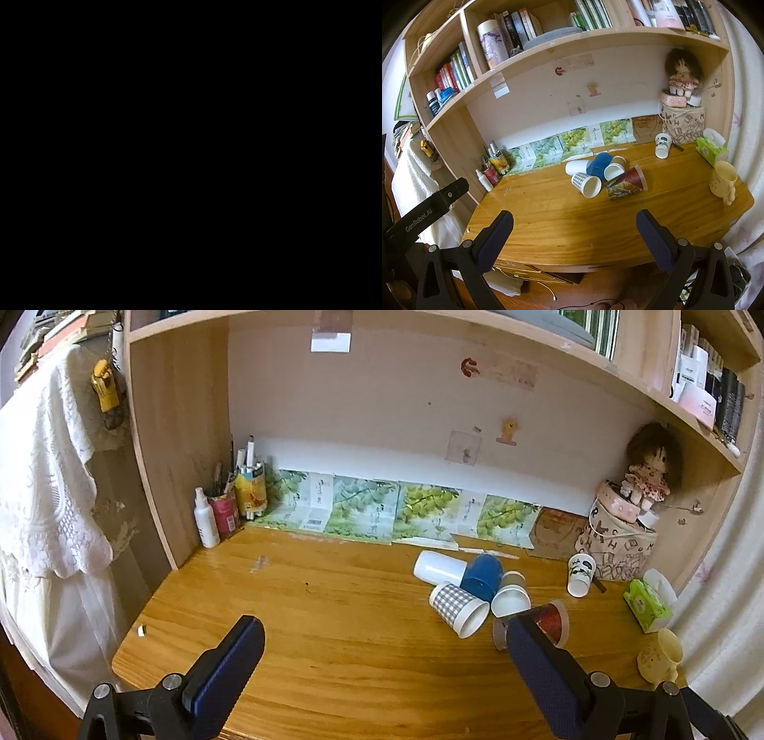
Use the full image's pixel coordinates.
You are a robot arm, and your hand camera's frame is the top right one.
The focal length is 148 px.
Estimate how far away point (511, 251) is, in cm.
36.4
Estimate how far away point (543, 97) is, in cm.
57.4
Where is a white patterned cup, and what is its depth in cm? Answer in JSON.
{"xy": [662, 145], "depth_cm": 46.7}
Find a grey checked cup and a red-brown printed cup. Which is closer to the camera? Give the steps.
Grey checked cup: pixel (586, 182), depth: about 42.4 cm
Red-brown printed cup: pixel (625, 184), depth: about 38.0 cm
Depths: 38.0 < 42.4
Closer: red-brown printed cup
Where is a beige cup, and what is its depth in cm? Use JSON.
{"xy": [615, 169], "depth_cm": 44.9}
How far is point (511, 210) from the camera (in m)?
0.511
